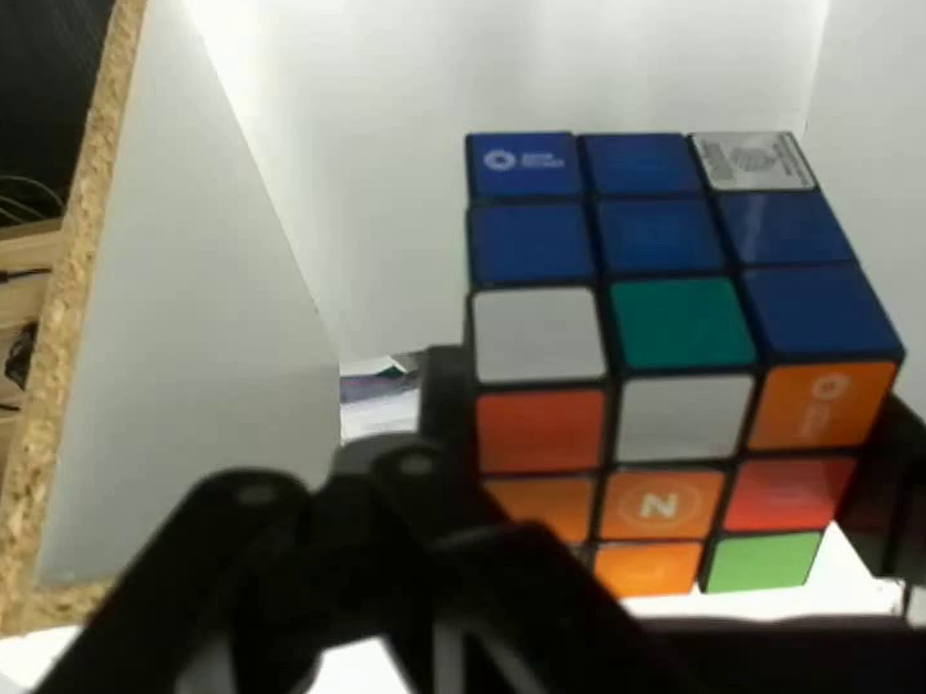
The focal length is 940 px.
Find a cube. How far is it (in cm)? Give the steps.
Position in the image: (833, 348)
Edges: (821, 266), (826, 448)
Span in pixels = √((826 − 821)² + (448 − 266)²) = 182 px
True span ≈ 2.8 cm
Depth = focal length × true span ÷ span in pixels = 940 × 2.8 ÷ 182 = 14.5 cm
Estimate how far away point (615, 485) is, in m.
0.147
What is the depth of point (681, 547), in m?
0.159
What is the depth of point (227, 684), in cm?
9.1
